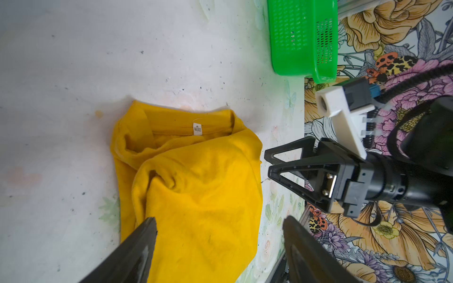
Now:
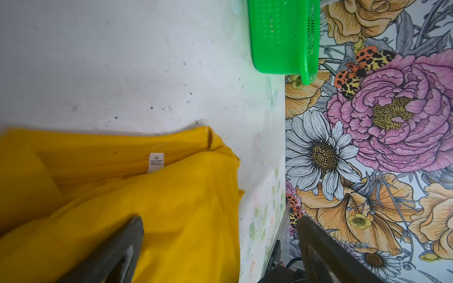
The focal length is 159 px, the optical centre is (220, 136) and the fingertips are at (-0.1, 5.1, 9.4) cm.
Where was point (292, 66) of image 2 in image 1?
[304, 69]
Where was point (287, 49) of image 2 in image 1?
[300, 54]
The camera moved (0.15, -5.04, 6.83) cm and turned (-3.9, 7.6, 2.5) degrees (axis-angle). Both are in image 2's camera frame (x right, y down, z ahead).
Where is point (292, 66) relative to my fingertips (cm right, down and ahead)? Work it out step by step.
Match in image 1: (304, 69)
Lens distortion: small
Without the rotation = (304, 69) rotated by (3.9, -7.6, -2.5) degrees = (278, 57)
Disparity in x = 278 - 292 = -14 px
Pixels from centre = 278 - 220 = 58 px
Depth = (focal length · move right - pixels from centre · move ahead) / disparity = (159 · 0.15 - 58 · 6.83) / (-14) = (23.85 - 396.14) / (-14) = -372.29 / (-14) = 26.6 cm
Right of the camera ≈ 12.0 cm
Down from the camera ≈ -10.9 cm
From the fingertips = (right, down, depth) - fingertips = (12.0, -10.9, 26.6) - (-0.1, 5.1, 9.4) = (12.1, -16.0, 17.2) cm
Would the fingertips close on that exact spot? no
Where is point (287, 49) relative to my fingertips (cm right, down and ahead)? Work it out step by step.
Match in image 1: (300, 54)
Lens distortion: small
Without the rotation = (300, 54) rotated by (3.9, -7.6, -2.5) degrees = (274, 42)
Disparity in x = 274 - 287 = -13 px
Pixels from centre = 274 - 220 = 54 px
Depth = (focal length · move right - pixels from centre · move ahead) / disparity = (159 · 0.15 - 54 · 6.83) / (-13) = (23.85 - 368.82) / (-13) = -344.97 / (-13) = 26.5 cm
Right of the camera ≈ 11.1 cm
Down from the camera ≈ -13.5 cm
From the fingertips = (right, down, depth) - fingertips = (11.1, -13.5, 26.5) - (-0.1, 5.1, 9.4) = (11.2, -18.6, 17.1) cm
Would the fingertips close on that exact spot? no
